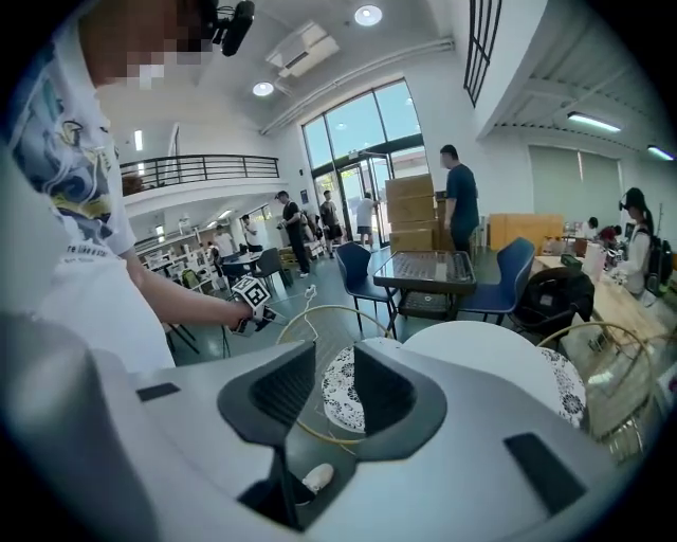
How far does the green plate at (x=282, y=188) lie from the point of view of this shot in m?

Can't see any green plate.

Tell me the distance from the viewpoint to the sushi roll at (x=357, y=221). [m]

Not in the image.

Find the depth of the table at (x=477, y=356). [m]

0.39

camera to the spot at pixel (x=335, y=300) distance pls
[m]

2.28

